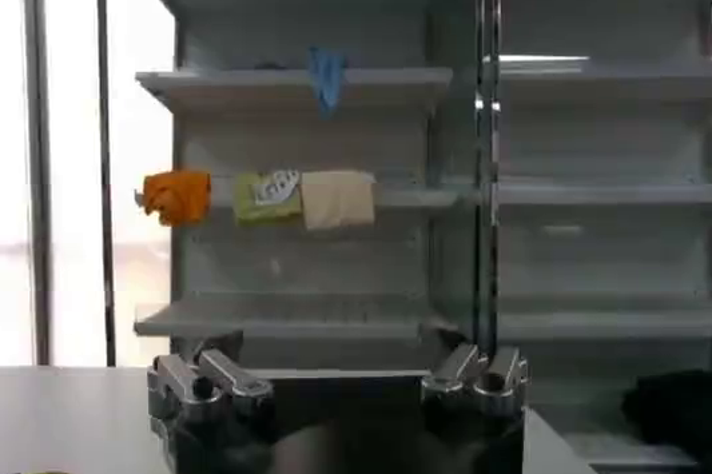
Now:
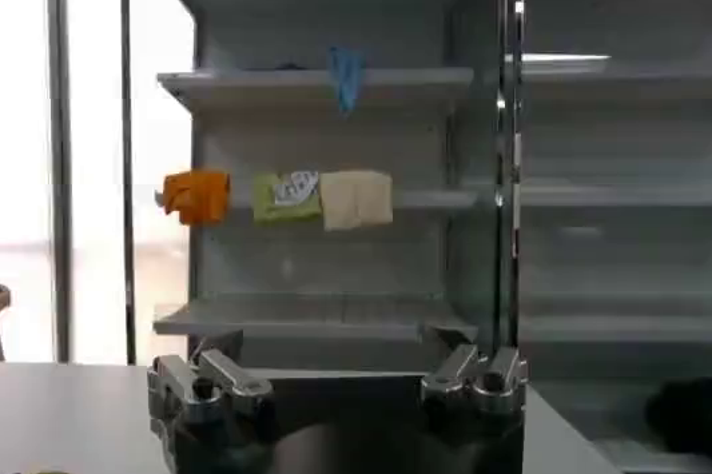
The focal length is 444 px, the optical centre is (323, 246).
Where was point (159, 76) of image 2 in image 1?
[138, 75]
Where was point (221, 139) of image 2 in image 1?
[203, 139]
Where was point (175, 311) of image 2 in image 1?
[157, 312]
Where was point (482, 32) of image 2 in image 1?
[461, 32]
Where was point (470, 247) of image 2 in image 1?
[451, 246]
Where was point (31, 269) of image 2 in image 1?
[8, 270]
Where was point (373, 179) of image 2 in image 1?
[354, 178]
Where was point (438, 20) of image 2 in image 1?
[419, 20]
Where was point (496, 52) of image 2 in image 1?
[474, 53]
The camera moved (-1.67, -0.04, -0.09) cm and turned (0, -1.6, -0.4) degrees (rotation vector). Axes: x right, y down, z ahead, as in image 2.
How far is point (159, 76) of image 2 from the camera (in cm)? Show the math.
Match in image 1: (138, 75)
Lens distortion: small
Corrected for the turn = (138, 75) rotated by (0, 1.6, 0.4) degrees = (154, 76)
Disparity in x = 154 - 159 = -5 px, too small to triangulate
Depth by eye: about 130.0 cm
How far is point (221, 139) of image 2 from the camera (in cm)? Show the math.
Match in image 1: (203, 139)
Lens distortion: small
Corrected for the turn = (203, 139) rotated by (0, 1.6, 0.4) degrees = (217, 139)
Disparity in x = 217 - 221 = -4 px, too small to triangulate
Depth by eye: about 160.8 cm
